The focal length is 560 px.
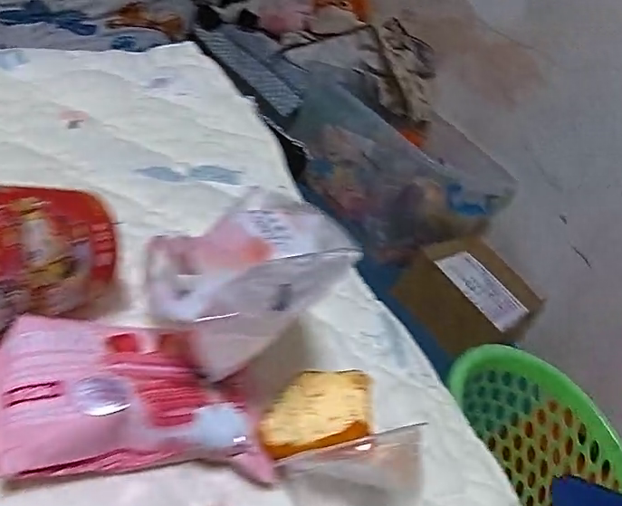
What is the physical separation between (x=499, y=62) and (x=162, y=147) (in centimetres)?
96.8

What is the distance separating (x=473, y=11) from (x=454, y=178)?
48.9cm

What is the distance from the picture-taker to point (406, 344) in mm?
353

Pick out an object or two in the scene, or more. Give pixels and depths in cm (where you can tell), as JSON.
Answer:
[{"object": "clear bag", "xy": [239, 282]}, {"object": "pink packet", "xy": [99, 400], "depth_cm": 18.1}]

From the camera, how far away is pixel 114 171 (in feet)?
1.228

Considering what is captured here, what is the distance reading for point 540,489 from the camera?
53.2 cm

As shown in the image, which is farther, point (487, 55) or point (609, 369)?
point (487, 55)

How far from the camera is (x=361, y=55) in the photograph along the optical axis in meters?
1.300

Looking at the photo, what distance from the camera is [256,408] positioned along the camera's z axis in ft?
0.776

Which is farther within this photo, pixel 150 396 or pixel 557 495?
pixel 557 495

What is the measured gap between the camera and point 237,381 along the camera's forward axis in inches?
9.37

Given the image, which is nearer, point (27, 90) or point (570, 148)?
point (27, 90)

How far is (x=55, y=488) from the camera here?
179 millimetres

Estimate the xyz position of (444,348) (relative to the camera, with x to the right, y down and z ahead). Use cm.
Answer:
(23.9, 15.8, 96.2)

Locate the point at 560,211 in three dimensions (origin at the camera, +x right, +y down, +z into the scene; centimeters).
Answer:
(51.3, -10.6, 105.9)

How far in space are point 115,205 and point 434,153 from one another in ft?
3.378

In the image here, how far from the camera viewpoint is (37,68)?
0.448 meters

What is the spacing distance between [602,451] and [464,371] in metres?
0.215
